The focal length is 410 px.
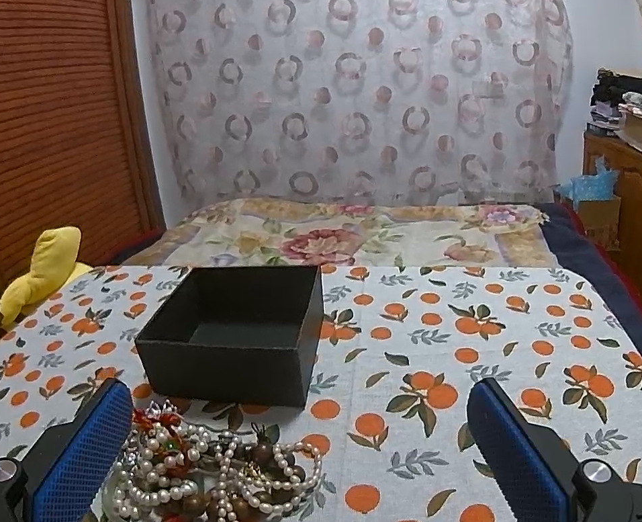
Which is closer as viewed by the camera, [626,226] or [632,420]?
[632,420]

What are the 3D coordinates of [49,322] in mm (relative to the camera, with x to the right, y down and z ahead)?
(-334, 75, 429)

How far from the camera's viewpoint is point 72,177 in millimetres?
1040

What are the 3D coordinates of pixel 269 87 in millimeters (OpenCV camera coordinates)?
(-267, -934, 2075)

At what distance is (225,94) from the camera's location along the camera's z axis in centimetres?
212.0

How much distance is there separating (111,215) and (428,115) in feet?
5.206

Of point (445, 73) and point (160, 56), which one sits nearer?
point (445, 73)

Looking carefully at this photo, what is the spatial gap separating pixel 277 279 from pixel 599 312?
33.3 centimetres

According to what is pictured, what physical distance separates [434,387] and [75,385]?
0.316m

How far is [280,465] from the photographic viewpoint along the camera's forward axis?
0.228 metres

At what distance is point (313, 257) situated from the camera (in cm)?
122.1

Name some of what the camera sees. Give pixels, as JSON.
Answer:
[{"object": "box", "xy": [234, 336]}]

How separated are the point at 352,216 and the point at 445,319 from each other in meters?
1.119

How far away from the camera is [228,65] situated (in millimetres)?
2048

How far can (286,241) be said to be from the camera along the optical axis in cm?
136.3

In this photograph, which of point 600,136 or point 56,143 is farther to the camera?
point 600,136

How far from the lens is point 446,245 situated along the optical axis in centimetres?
122.1

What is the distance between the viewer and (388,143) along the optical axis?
2.108m
